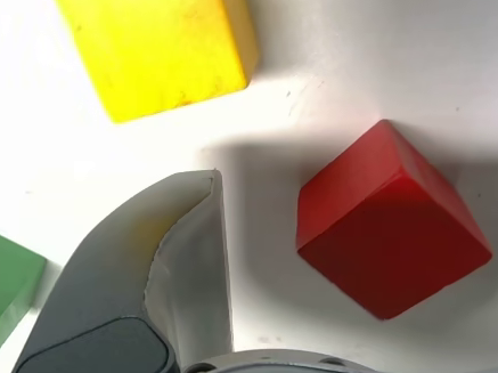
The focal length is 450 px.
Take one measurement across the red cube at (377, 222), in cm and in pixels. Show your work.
True size ≈ 5.5 cm
Edges: (327, 164), (436, 291)
Apparent size = √((436 - 327)² + (291 - 164)²) = 167 px
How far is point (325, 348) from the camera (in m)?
0.212
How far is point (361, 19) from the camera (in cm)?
13.5
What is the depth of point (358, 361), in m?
0.212
